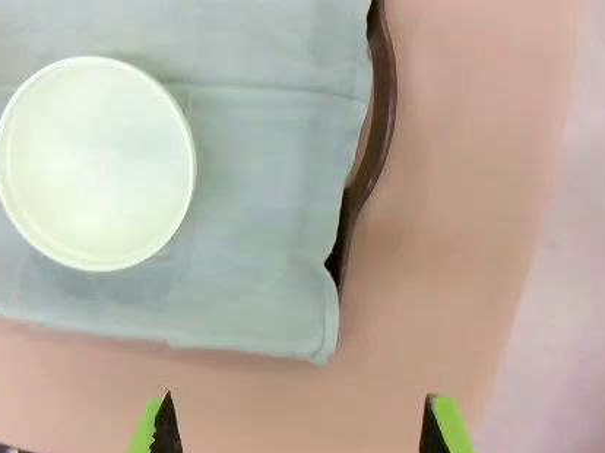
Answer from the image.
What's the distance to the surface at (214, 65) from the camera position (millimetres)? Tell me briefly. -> 291 mm.
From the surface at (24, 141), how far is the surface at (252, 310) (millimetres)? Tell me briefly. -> approx 168 mm
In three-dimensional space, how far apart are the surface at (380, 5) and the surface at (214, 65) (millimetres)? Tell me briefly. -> approx 99 mm
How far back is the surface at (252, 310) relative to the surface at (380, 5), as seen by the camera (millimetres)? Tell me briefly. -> 60 mm more distance.
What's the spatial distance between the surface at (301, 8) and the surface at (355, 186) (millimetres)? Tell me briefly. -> Approximately 105 mm.
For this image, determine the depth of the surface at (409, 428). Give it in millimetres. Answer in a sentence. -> The surface at (409, 428) sits about 366 mm away.
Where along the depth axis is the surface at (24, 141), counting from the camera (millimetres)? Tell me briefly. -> 257 mm or so.
